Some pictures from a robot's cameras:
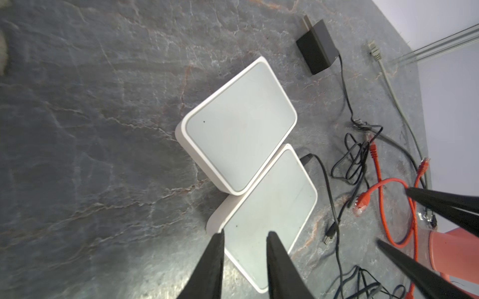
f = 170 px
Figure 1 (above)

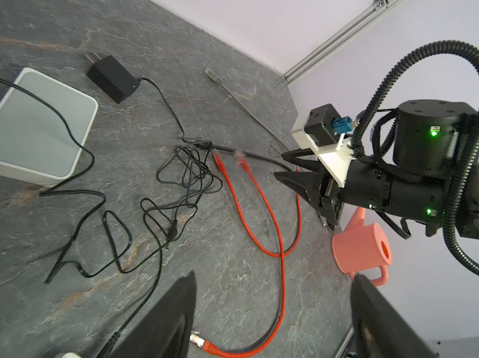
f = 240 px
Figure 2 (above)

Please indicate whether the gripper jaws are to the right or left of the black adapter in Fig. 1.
left
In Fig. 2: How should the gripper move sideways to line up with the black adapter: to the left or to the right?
left
